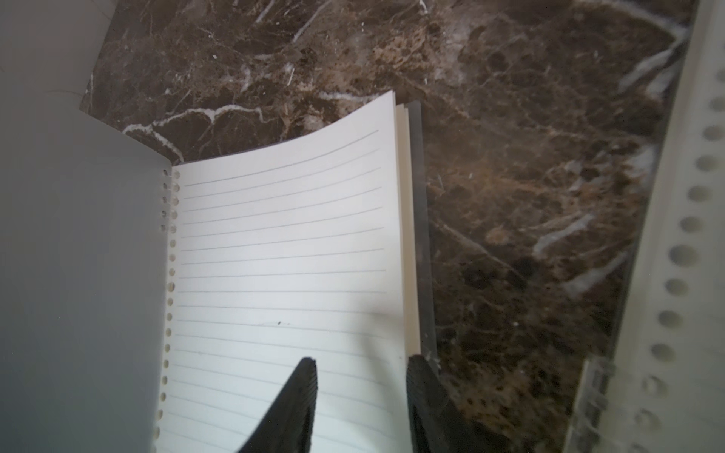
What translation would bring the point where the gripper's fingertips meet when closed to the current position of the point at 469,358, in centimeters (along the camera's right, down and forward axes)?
(4.4, 0.1, 0.8)

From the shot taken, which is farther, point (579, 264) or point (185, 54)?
point (185, 54)

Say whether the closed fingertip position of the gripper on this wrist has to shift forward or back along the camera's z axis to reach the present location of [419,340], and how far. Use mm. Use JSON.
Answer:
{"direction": "forward", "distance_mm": 17}

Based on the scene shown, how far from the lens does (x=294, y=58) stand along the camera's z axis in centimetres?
18.1

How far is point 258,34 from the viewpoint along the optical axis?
204 mm

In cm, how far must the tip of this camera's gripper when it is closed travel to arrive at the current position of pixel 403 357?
2.6

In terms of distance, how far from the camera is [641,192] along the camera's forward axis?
90mm

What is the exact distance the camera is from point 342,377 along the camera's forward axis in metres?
0.123

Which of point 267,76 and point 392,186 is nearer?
point 392,186

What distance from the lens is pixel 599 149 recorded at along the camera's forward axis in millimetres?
97

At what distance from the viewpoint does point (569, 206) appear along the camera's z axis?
0.098 metres

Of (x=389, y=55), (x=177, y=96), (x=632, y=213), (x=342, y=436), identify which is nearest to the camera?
(x=632, y=213)

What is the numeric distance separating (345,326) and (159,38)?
36.1 cm

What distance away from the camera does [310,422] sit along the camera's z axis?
87 millimetres

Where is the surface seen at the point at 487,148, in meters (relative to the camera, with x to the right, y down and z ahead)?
(0.058, -0.032, 0.115)

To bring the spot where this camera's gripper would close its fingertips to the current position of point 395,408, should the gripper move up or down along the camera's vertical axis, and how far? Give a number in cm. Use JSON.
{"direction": "down", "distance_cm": 2.4}

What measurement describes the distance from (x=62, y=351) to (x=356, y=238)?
0.515 ft

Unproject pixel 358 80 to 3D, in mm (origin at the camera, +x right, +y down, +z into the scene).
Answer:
(-1, -81, 153)

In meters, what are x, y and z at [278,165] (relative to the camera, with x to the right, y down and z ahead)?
(-0.054, -0.036, 0.166)

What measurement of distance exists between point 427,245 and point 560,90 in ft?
0.269

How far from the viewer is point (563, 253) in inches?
3.80

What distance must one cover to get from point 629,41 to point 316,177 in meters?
0.147

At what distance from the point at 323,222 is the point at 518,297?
0.317 feet

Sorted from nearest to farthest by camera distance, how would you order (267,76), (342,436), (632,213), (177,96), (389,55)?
(632,213) → (342,436) → (389,55) → (267,76) → (177,96)

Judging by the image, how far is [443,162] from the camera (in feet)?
0.401

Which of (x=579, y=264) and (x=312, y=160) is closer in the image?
(x=579, y=264)

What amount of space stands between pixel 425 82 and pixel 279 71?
112mm
